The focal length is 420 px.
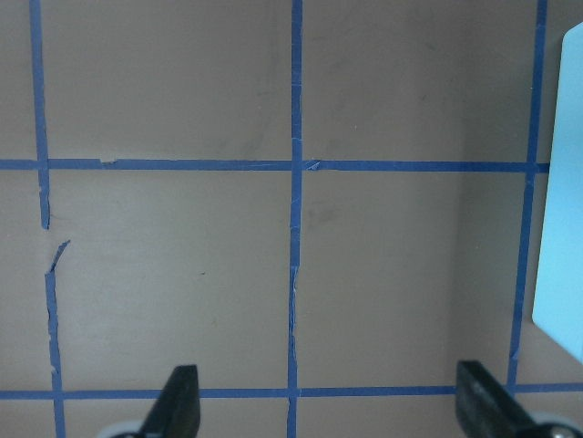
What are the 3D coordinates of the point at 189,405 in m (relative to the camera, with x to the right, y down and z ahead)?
(-0.032, 0.058, 0.131)

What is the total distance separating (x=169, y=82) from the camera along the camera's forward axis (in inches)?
15.79

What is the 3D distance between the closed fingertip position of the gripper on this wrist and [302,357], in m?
0.30

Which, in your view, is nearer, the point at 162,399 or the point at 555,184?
the point at 162,399

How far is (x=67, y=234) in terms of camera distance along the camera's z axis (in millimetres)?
419

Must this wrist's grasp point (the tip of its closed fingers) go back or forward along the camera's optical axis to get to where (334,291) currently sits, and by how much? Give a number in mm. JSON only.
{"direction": "forward", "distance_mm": 278}

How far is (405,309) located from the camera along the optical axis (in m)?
0.45

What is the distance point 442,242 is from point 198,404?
0.35 metres

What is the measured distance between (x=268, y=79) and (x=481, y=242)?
0.27m

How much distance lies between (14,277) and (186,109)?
0.24 metres

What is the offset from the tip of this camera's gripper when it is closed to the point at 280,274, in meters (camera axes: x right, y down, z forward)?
(-0.025, -0.001, 0.274)

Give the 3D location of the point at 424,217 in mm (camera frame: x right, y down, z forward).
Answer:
(134, -1, 430)

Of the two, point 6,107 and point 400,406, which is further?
point 400,406

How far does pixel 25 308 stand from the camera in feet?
1.41

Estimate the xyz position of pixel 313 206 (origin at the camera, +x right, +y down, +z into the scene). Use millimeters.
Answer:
(20, -12, 424)

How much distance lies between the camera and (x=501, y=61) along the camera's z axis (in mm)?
410

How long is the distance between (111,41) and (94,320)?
274 mm

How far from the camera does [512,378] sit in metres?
0.46

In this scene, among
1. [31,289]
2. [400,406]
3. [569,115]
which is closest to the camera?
[569,115]

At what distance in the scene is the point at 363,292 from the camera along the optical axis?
0.44 m

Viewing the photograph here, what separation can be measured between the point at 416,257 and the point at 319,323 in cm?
12.2

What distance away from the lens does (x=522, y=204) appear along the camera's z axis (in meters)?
0.43

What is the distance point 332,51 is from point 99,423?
0.45 m

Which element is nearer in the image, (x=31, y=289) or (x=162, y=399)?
(x=162, y=399)

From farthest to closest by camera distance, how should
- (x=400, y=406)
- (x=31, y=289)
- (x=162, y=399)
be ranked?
(x=400, y=406) > (x=31, y=289) > (x=162, y=399)

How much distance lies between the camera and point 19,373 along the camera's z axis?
1.440 ft

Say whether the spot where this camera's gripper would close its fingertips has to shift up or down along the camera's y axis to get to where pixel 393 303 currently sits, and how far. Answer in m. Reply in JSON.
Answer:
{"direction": "down", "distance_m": 0.030}
